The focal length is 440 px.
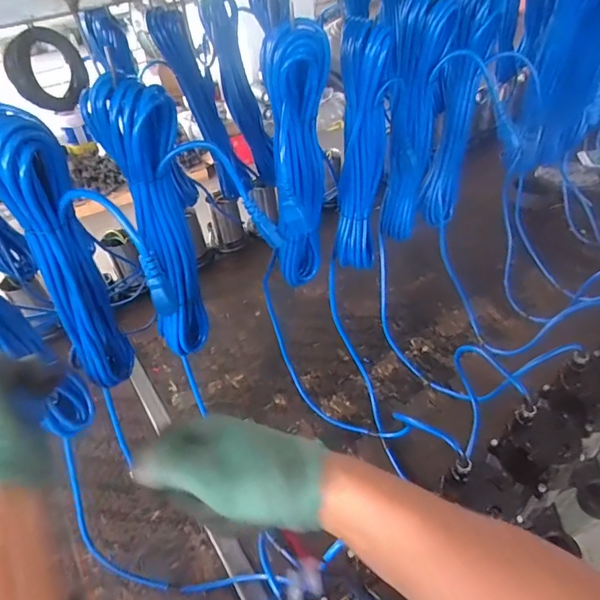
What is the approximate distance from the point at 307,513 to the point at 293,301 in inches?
34.45

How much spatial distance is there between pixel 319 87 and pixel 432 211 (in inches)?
14.06

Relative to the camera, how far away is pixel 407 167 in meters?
0.672

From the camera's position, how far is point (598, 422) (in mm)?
608

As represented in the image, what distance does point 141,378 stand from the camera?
1.006m

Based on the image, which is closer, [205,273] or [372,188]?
[372,188]

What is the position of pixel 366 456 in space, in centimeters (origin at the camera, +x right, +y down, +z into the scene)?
(12.6, 29.5, 83.2)

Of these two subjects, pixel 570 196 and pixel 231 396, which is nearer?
pixel 231 396

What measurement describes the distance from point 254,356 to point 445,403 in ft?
1.440

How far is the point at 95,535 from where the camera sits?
76.6cm

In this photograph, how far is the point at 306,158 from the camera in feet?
1.809

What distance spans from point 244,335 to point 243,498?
2.745ft

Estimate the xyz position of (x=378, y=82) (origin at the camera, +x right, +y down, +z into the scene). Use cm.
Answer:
(9.6, -26.3, 53.4)

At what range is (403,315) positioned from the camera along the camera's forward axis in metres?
1.114

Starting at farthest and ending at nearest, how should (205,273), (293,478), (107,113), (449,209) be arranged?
(205,273) → (449,209) → (107,113) → (293,478)

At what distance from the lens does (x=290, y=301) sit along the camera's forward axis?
1154mm

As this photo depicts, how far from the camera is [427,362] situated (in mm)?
964

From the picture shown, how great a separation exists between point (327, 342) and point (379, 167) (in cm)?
49.8

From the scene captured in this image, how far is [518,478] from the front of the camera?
56.9cm

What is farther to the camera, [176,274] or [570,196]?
[570,196]

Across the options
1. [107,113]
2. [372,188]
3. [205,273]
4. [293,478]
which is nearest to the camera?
[293,478]

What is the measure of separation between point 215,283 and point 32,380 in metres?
1.090

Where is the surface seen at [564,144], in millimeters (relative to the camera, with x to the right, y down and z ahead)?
(573, -337, 955)
